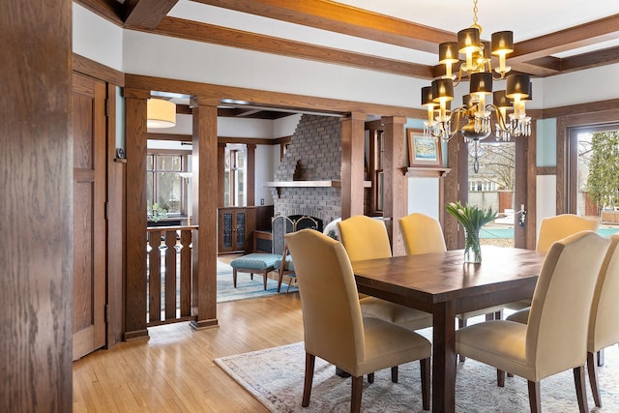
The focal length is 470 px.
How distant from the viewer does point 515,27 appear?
4.11 m

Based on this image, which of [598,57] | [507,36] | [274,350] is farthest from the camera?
[598,57]

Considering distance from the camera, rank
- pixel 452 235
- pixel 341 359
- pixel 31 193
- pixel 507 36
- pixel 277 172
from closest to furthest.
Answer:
1. pixel 31 193
2. pixel 341 359
3. pixel 507 36
4. pixel 452 235
5. pixel 277 172

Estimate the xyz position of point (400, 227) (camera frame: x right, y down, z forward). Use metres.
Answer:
(0.76, 0.18, 3.94)

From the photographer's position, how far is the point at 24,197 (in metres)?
0.89

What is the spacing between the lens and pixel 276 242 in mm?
7758

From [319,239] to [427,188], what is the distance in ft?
12.2

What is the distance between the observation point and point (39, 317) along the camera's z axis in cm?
91

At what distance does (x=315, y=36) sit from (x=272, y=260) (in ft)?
8.95

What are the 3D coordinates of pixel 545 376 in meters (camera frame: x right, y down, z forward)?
(1.14, 0.82, 2.28)

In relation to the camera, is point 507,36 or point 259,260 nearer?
point 507,36

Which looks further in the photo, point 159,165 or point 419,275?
point 159,165

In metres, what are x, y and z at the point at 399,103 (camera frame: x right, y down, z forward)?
(1.05, -1.19, 5.52)

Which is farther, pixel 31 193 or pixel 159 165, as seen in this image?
pixel 159 165

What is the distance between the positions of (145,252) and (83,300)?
2.10 feet

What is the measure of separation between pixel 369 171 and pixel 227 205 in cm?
352

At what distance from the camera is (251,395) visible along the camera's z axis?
288 cm

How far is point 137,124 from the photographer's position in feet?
12.7

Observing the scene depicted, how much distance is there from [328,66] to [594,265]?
132 inches

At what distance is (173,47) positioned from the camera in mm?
4020

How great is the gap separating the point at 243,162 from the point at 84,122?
590 cm

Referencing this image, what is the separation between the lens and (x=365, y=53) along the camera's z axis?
497 centimetres

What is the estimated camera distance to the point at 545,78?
18.9 ft
